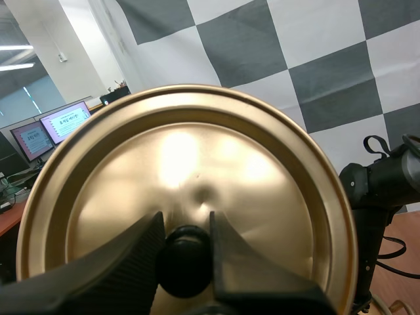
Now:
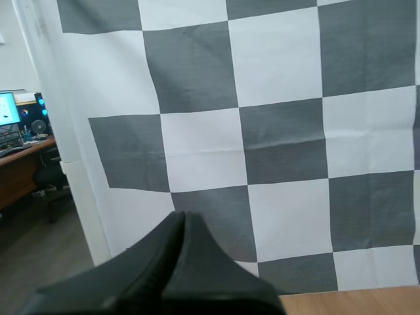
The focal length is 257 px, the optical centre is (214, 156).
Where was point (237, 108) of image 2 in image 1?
[287, 70]
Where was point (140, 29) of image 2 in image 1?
[194, 24]
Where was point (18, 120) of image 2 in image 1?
hidden
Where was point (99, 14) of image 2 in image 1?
[160, 22]
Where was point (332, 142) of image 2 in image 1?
[382, 80]
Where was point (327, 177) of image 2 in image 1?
[381, 113]
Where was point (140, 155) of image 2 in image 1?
hidden
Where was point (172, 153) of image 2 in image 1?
hidden
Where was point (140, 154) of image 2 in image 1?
hidden
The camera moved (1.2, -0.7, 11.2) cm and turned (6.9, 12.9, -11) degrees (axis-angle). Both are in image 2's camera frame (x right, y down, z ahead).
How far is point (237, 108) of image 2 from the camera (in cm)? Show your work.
Same point in image 1: (287, 70)
Lens distortion: small
Corrected for the turn = (287, 70) rotated by (-6.9, -12.9, 11) degrees = (237, 115)
Shift in y = 115 − 108 = 7 px, too small to triangulate
Depth by eye ≈ 47.7 cm
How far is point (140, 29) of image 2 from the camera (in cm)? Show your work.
Same point in image 1: (194, 24)
Lens distortion: small
Corrected for the turn = (194, 24) rotated by (-6.9, -12.9, 11) degrees = (159, 51)
Shift in y = 51 − 29 = 22 px
Pixels from centre = 51 − 156 = -105 px
Depth = (focal length × move down − pixels from centre × move ahead) / shift = (257 × (-0.7) − (-105) × 11.2) / 22 = (-179.9 − (-1176)) / 22 = 996.1 / 22 = 45.3 cm
